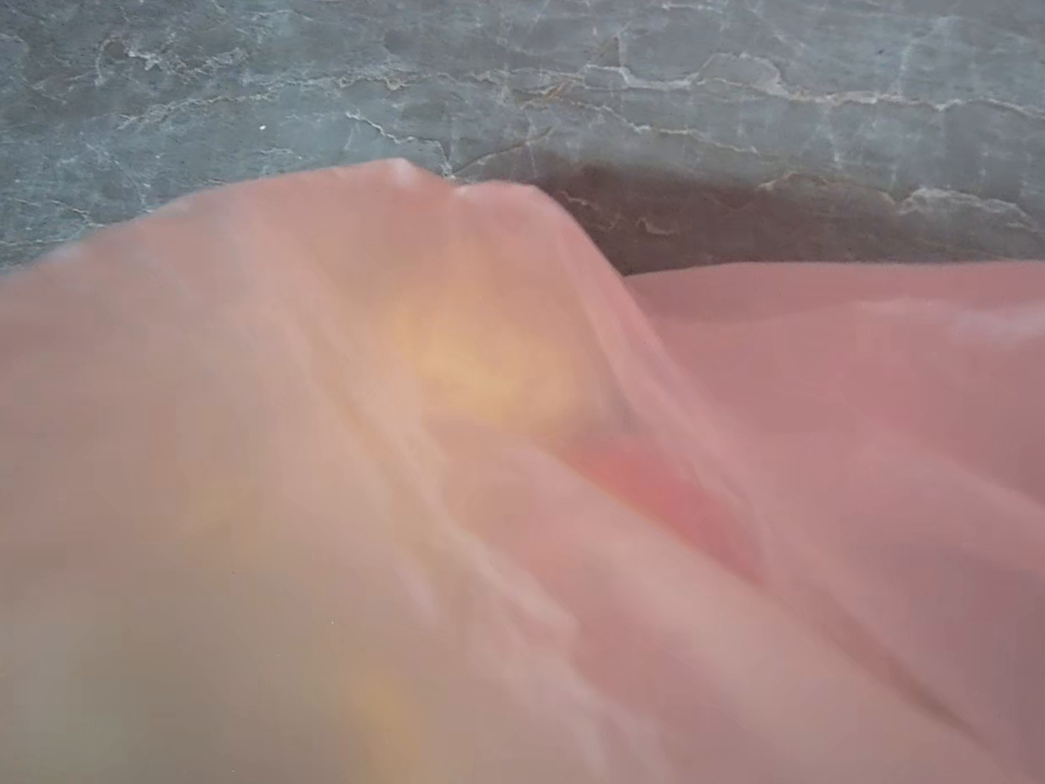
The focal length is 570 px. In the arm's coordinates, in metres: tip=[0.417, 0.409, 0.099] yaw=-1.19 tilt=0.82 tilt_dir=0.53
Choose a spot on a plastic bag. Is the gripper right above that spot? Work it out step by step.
Plastic bag: pixel (830, 707)
Spot straight below the gripper: (613, 690)
Gap right in the picture: about 0.057 m
Gap up in the picture: about -0.002 m
Picture right, in the arm's axes = (cos(yaw), sin(yaw)) = (cos(-1.19), sin(-1.19)) = (0.372, -0.928)
Picture up, in the arm's axes = (-sin(yaw), cos(yaw)) = (0.928, 0.372)
Move = gap right * picture right + gap up * picture up = 0.057 * (0.372, -0.928) + (-0.002) * (0.928, 0.372) = (0.019, -0.054) m
Goal = tip + move = (0.417, 0.409) + (0.019, -0.054) = (0.436, 0.355) m
Distance to move = sqrt(0.019^2 + (-0.054)^2) = 0.057 m
Lined up (within 0.02 m)? 0.057 >= 0.02, so no
